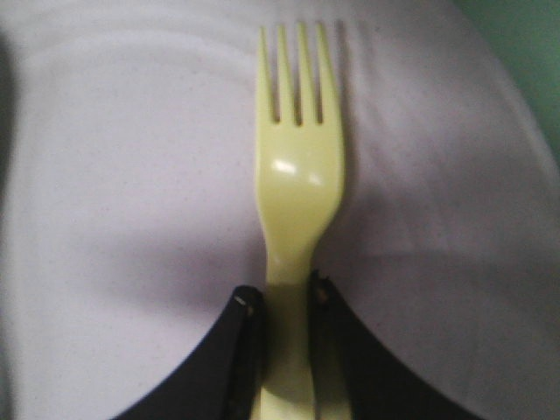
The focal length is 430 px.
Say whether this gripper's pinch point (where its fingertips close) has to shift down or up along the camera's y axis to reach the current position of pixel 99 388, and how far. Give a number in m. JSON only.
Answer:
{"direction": "down", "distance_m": 0.030}

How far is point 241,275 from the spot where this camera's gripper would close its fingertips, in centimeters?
2.1

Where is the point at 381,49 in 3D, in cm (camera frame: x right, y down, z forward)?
(2.6, -3.7, 10.8)

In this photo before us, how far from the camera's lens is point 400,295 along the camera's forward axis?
12.0cm

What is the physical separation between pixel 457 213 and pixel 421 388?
0.058 meters

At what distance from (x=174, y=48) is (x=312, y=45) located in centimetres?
3.9

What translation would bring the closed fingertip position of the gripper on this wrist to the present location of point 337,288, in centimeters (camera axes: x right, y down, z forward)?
(1.4, -0.7, 0.3)

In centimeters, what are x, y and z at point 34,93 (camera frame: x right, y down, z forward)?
(-7.0, -3.1, 12.6)

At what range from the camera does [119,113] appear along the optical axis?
125 mm

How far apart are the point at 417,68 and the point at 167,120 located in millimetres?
69

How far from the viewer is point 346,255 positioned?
0.120 m

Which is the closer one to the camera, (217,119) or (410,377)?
(410,377)

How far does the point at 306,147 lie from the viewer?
0.108 metres

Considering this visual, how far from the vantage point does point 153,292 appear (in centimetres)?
13.4

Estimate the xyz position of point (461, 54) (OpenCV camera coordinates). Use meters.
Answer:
(0.046, -0.036, 0.108)

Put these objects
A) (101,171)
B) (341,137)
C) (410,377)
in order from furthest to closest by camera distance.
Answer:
(101,171) → (341,137) → (410,377)

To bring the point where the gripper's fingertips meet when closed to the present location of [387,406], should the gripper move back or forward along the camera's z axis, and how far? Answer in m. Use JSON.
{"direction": "back", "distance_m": 0.053}

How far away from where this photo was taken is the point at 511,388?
0.116 meters

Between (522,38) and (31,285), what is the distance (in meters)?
0.158

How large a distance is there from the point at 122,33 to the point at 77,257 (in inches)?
2.68

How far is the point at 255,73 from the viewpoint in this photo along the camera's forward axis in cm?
11.5

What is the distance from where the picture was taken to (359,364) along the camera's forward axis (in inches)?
2.97

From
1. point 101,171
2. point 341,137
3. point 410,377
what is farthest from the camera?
point 101,171

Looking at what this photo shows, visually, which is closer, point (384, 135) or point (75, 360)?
point (384, 135)

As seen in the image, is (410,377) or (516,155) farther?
(516,155)

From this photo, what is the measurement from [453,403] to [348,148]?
6.5cm

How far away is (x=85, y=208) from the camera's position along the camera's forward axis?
13.1 cm
